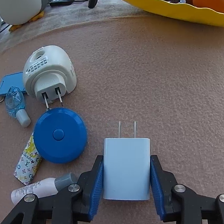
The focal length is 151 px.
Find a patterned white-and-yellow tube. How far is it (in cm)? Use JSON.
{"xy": [27, 164], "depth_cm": 11.7}
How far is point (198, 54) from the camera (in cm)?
16.5
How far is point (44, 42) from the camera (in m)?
0.194
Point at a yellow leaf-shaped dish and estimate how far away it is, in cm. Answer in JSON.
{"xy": [179, 11], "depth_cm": 14.9}
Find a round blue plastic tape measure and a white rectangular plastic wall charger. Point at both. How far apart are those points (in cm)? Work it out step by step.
Round blue plastic tape measure: pixel (60, 135), depth ≈ 11.7 cm
White rectangular plastic wall charger: pixel (126, 168), depth ≈ 10.4 cm
Offset across the image ≈ 6.0 cm
Depth offset = 11.7 − 10.4 = 1.3 cm
Straight-line distance = √(offset across the image² + depth offset²) = √(6.0² + 1.3²) = 6.1 cm
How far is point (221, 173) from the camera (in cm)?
11.5
